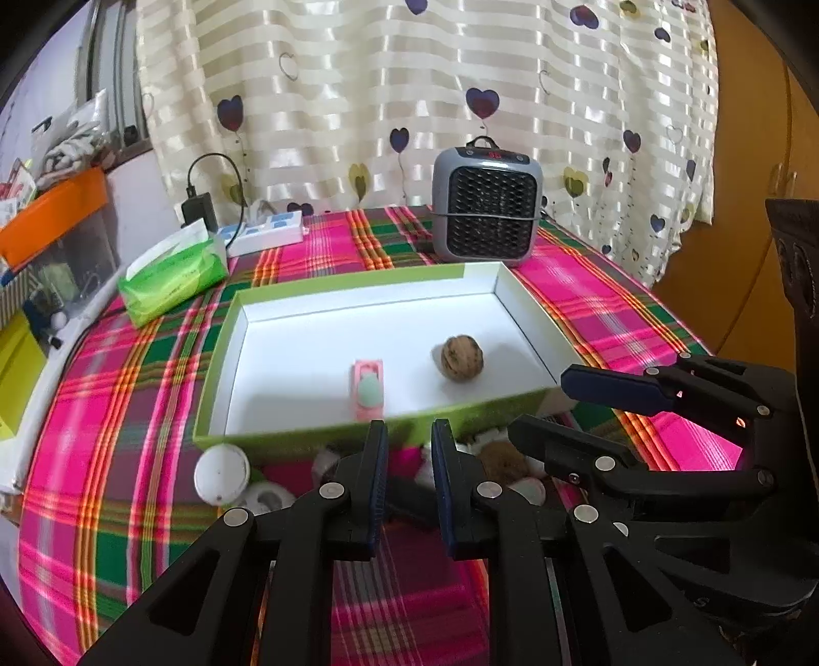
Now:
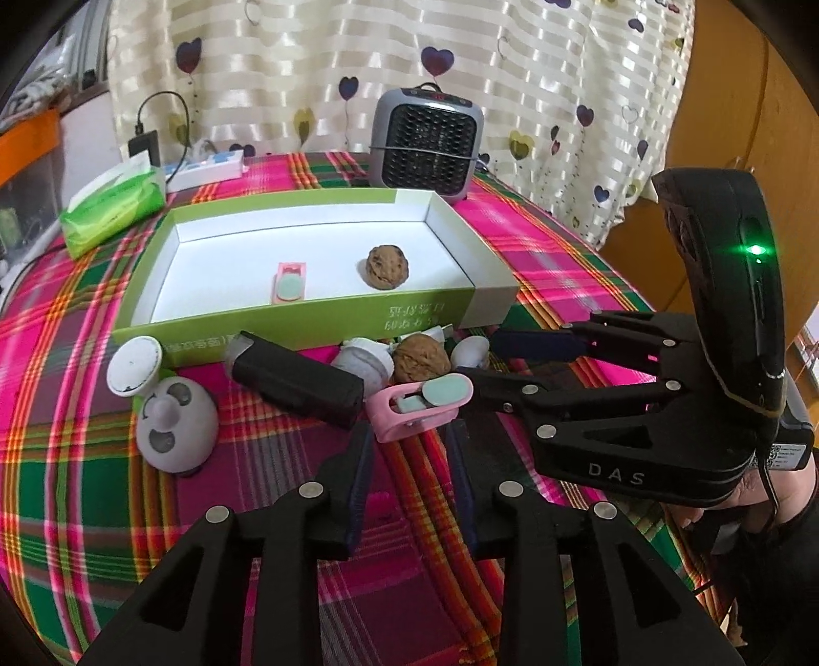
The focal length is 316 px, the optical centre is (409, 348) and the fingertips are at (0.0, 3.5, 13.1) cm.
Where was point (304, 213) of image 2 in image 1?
[373, 294]
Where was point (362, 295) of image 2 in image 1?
[442, 407]
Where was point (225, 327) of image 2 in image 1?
[310, 440]
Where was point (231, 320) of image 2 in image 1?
[315, 434]
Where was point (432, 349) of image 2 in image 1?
[509, 456]
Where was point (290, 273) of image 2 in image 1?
[367, 372]
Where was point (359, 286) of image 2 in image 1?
[435, 379]
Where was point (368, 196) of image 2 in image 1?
[436, 273]
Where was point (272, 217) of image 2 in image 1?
[341, 298]
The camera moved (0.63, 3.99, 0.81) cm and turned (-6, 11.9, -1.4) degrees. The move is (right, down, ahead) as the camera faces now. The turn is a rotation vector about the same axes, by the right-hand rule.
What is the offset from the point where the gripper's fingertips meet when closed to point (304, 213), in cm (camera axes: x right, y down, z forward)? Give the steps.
Same point in image 1: (373, 294)
Lens distortion: too large to triangulate
Depth ≈ 24.4 cm
Right of the camera ≈ -9.0 cm
Down from the camera ≈ -11.5 cm
Offset = (right, down, depth) - fingertips = (-9.0, -11.5, 24.4) - (0.0, 3.5, 13.1) = (-9.0, -15.0, 11.3) cm
Between the fingers? no
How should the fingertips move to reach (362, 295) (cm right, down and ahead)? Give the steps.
Same point in image 1: (442, 407)
Lens distortion: small
With the camera's turn undone = (442, 407) rotated by (6, -11.9, 1.4) degrees = (375, 373)
Shift in y = 373 - 295 = 78 px
Pixels from centre = 373 - 348 = 25 px
Depth = (focal length × move down - pixels from centre × move ahead) / shift = (316 × 3.99 - 25 × 0.81) / 78 = (1260.84 - 20.25) / 78 = 1240.59 / 78 = 15.9 cm
Right of the camera = (x - centre x) × depth / focal length = (362 - 409) × 15.9 / 316 = -2.4 cm
Down from the camera = (y - centre y) × depth / focal length = (295 - 348) × 15.9 / 316 = -2.7 cm
Offset = (right, down, depth) - fingertips = (-2.4, -2.7, 15.9) - (0.0, 3.5, 13.1) = (-2.4, -6.2, 2.8) cm
Between the fingers? no
